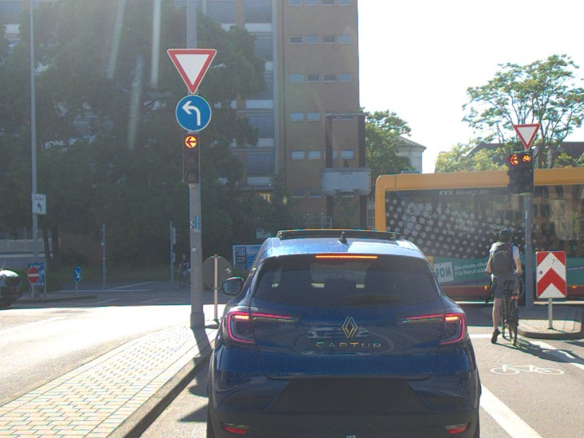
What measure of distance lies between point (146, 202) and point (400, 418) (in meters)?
47.6

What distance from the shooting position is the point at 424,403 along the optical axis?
4757 millimetres

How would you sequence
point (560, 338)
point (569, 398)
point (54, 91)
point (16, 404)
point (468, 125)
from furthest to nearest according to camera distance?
point (468, 125) → point (54, 91) → point (560, 338) → point (569, 398) → point (16, 404)

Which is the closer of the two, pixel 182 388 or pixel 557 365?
pixel 182 388

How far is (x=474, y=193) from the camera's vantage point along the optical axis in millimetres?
19133

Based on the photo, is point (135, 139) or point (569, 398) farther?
point (135, 139)

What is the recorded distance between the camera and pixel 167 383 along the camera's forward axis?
27.1 ft

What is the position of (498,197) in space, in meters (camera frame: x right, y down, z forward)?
(5.34, -0.54, 20.64)

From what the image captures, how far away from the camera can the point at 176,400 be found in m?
7.90

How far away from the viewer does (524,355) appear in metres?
10.9

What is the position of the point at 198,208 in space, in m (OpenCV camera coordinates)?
(-6.26, -0.66, 54.97)

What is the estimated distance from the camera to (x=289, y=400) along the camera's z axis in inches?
187

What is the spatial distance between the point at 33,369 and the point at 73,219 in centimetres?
4225

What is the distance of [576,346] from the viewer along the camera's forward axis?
1174cm

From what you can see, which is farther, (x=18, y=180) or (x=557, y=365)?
(x=18, y=180)

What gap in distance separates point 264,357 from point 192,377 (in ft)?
13.9

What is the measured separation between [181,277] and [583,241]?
3458 centimetres

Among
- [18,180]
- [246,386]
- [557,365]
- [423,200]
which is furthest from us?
[18,180]

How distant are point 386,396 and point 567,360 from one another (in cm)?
638

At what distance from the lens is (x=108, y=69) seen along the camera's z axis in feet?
168

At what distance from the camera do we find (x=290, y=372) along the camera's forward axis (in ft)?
15.8

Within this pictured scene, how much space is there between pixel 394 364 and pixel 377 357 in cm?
11

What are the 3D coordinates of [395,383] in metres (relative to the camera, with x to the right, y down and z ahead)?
(0.62, 0.94, 4.78)
